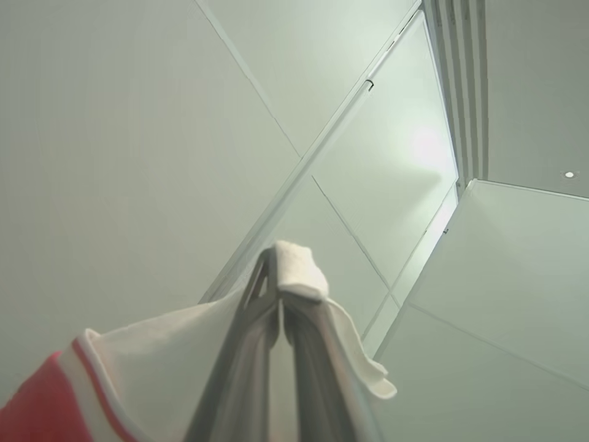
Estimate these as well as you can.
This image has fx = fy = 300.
the spot at pixel (512,198) vs the spot at pixel (409,41), which is further away
Answer:
spot at pixel (512,198)
Is the spot at pixel (515,194) at less than 0.9 meters from the camera? Reply YES or NO.
Answer:
NO
The spot at pixel (510,157) vs the spot at pixel (349,16), which is nearer the lens?
Answer:
spot at pixel (349,16)
